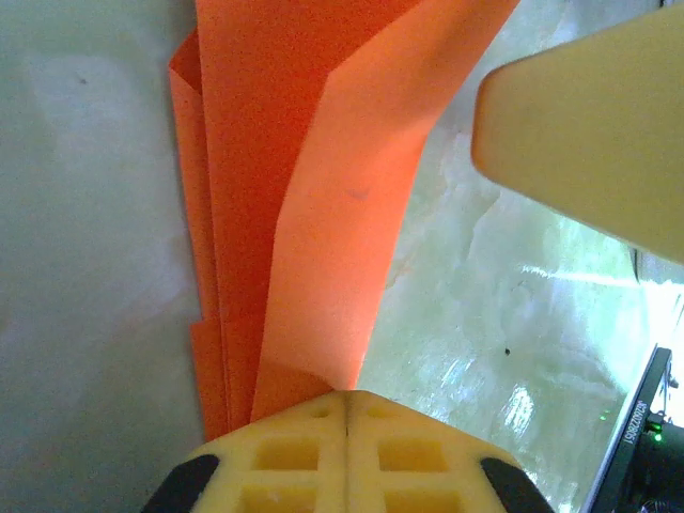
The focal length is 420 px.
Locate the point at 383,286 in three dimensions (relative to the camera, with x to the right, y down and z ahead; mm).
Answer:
(10, 7, 101)

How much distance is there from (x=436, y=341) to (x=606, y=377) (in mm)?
202

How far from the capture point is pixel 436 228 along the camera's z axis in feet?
0.383

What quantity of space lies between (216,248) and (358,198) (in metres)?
0.033

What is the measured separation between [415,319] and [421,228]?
2.5 cm

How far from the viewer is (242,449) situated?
6.7 centimetres

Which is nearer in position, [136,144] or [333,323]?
[136,144]

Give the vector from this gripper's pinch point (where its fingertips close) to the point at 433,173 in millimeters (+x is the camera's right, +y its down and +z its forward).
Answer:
(24, -52, 18)

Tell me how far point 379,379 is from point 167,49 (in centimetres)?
8.4

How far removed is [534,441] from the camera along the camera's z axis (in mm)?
187

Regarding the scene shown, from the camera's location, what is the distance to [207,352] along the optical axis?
0.072 m

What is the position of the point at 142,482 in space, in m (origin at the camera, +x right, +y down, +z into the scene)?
(-0.032, 0.037, 0.068)

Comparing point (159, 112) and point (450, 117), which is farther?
point (450, 117)

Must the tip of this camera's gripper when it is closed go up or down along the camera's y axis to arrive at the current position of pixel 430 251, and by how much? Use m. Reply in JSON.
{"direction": "up", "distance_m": 0.031}

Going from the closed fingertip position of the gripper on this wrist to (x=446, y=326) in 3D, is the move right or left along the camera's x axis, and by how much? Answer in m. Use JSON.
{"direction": "right", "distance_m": 0.030}

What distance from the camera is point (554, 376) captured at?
0.641ft

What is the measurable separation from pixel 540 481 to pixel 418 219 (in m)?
0.163

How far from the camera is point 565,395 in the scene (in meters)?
0.211

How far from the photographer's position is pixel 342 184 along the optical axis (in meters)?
0.085

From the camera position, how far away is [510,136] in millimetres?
58

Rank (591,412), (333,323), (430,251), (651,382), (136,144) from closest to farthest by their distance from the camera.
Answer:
(136,144) < (333,323) < (430,251) < (591,412) < (651,382)

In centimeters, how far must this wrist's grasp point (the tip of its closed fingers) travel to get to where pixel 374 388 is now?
1.3

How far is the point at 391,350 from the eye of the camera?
0.109m

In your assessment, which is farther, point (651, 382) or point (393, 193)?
point (651, 382)

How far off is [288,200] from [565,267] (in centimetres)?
16.1

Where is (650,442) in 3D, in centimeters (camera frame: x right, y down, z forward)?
(22.5, 13.6, 30.3)

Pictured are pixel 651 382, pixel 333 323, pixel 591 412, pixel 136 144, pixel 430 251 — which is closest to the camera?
pixel 136 144
